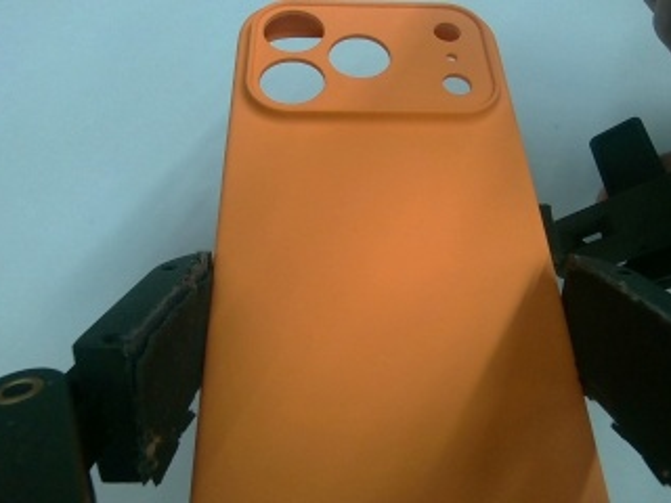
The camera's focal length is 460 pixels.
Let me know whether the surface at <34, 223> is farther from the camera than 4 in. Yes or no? Yes.
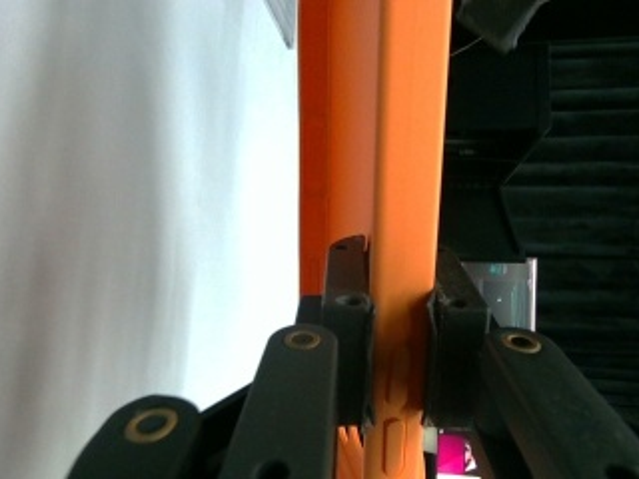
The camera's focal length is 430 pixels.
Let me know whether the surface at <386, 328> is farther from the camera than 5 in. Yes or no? No.
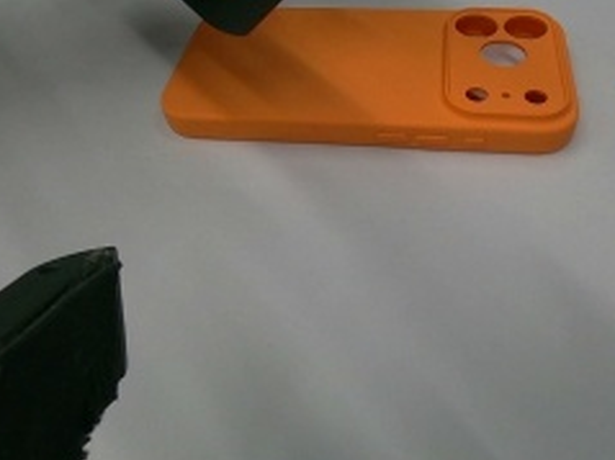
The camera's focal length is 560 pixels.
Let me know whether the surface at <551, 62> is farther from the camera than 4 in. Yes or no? Yes.
